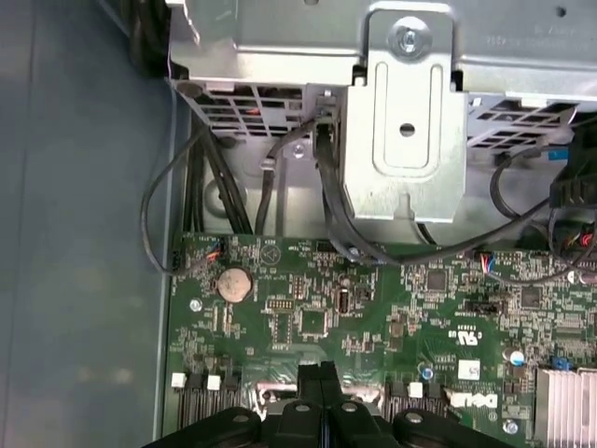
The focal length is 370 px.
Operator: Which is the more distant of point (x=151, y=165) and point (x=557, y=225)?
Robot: Point (x=557, y=225).
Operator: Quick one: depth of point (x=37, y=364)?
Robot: 10.7 cm.
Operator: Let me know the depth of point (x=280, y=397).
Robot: 22.3 cm.
